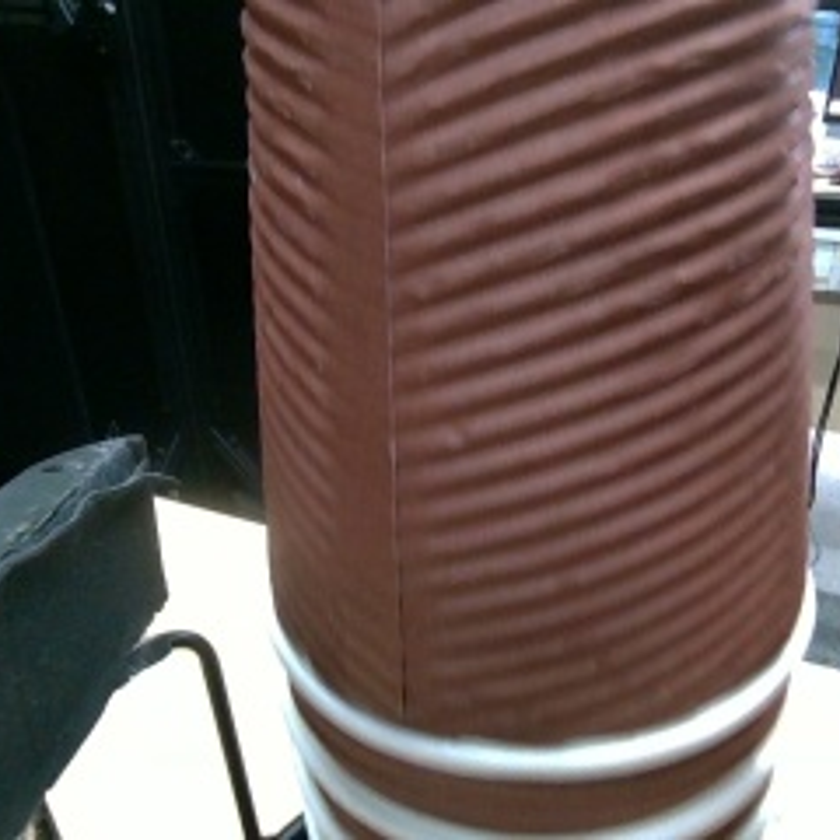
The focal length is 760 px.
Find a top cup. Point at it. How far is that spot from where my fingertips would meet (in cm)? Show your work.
Where the fingertips would meet: at (523, 463), depth ≈ 11.2 cm
Top cup: at (530, 351), depth ≈ 7.6 cm
Ahead = object depth - fingertip depth = 7.6 - 11.2 = -3.6 cm
Right of the fingertips ≈ -0.2 cm
Down from the fingertips ≈ -1.3 cm
Total distance = √(ahead² + right² + down²) = √((-3.6)² + (-0.2)² + (-1.3)²) = 3.8 cm
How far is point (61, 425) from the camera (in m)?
1.24
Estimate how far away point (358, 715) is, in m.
0.10
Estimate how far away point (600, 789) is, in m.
0.09
